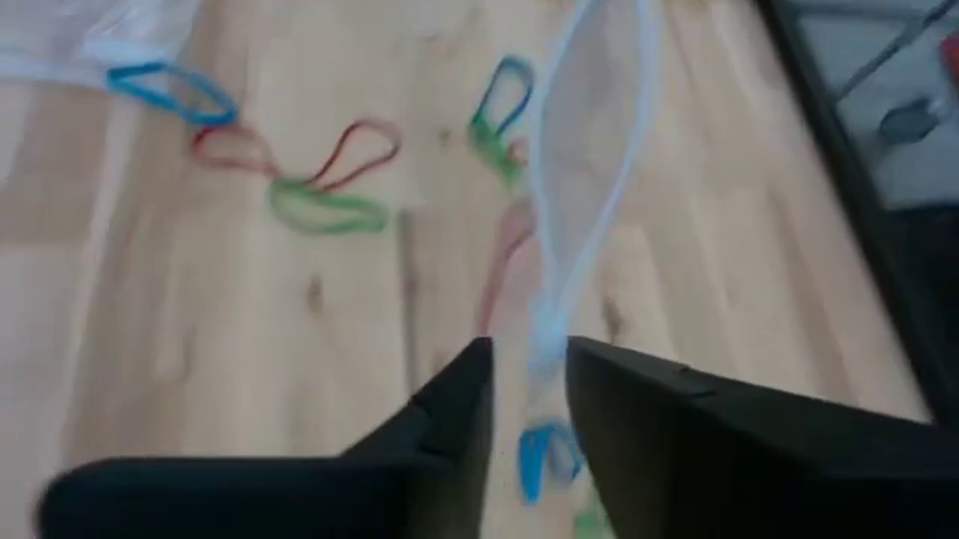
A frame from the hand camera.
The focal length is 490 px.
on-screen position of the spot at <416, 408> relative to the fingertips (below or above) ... below
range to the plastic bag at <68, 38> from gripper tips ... 15.7 in
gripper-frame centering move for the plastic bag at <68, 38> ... left by 11.3 in, up by 3.5 in
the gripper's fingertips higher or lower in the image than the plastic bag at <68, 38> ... lower
